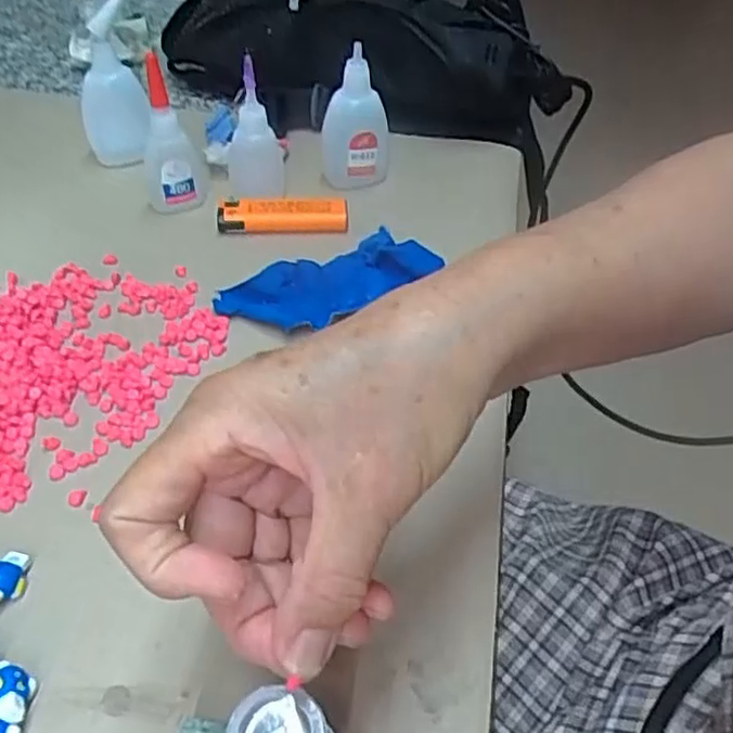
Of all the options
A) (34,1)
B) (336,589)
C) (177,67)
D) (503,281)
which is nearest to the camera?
(336,589)

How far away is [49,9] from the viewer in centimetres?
74.1

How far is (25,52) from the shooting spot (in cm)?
65.5

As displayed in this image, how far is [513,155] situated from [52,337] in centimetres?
35.5

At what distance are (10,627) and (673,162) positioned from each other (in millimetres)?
320

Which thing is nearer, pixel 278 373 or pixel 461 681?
pixel 278 373

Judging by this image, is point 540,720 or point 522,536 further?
point 522,536

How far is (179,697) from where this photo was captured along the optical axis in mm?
257

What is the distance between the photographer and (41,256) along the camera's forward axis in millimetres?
589

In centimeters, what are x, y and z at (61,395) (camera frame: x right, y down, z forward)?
(-14.8, 1.4, 35.2)

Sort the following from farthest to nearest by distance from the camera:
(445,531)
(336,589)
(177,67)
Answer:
(177,67) > (445,531) > (336,589)

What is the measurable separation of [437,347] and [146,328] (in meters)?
0.237

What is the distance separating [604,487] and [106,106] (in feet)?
1.483

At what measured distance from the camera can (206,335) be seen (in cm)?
38.8

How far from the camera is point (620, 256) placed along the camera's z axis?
0.253 m

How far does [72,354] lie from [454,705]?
9.85 inches

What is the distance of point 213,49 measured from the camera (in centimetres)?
60.6

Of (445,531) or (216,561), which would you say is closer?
(216,561)

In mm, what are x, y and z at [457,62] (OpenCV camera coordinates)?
(64, -214, 513)

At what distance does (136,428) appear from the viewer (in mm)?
340

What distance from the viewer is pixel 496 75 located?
53.1 centimetres

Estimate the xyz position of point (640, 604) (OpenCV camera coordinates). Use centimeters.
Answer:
(14.6, 12.7, 38.9)

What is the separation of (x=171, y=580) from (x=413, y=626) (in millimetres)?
113
